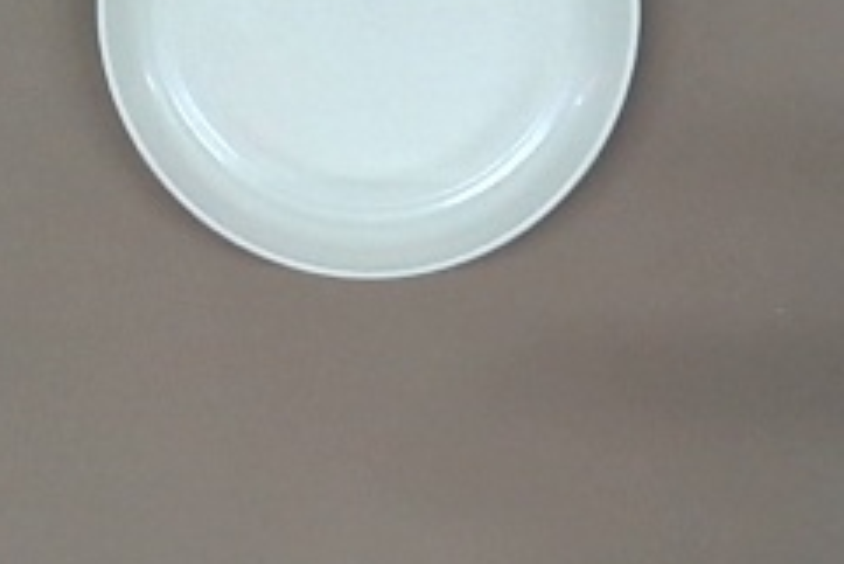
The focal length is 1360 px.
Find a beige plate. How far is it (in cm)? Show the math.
Location: (365, 5)
Endpoints: (96, 8), (639, 8)
Span in pixels = 639 − 96 = 543 px
Physical span ≈ 19.9 cm
Distance from the camera = focal length × physical span / span in pixels = 1360 × 19.9 / 543 = 49.8 cm
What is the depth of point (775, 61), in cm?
52.3
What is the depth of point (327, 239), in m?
0.535
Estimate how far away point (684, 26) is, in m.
0.519
